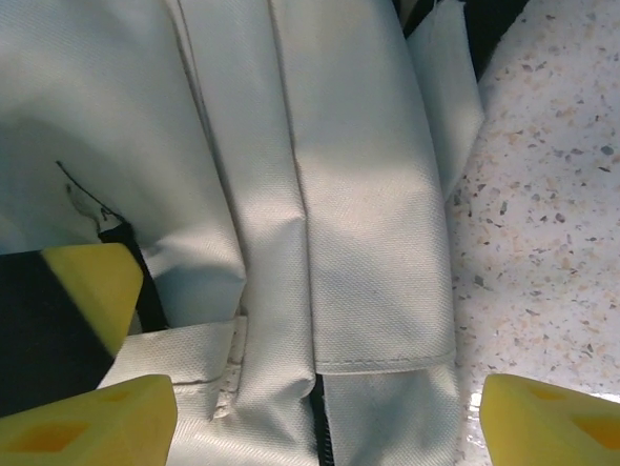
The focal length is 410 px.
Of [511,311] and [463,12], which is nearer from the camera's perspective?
[463,12]

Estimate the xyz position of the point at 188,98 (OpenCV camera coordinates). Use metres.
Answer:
(-0.042, -0.046, 0.144)

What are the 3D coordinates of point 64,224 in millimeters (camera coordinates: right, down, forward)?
(-95, -3, 161)

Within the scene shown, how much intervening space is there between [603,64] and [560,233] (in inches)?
2.09

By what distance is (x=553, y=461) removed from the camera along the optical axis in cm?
6.4

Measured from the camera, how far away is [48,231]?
0.535 ft

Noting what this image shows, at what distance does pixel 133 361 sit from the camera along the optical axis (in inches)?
5.47

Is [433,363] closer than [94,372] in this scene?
No

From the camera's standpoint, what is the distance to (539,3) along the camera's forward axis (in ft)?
0.421

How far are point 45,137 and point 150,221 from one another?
1.76 inches

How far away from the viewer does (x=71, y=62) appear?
0.433 feet

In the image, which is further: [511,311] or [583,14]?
[511,311]

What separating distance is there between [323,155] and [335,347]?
0.210 feet

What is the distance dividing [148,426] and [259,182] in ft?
0.288

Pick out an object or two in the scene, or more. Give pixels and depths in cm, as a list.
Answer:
- backpack (330, 195): 13.7 cm
- black zip (319, 442): 13.8 cm

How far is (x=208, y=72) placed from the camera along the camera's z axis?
0.142 m

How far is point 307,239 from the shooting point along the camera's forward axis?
0.144 meters

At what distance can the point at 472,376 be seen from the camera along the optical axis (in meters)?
0.159
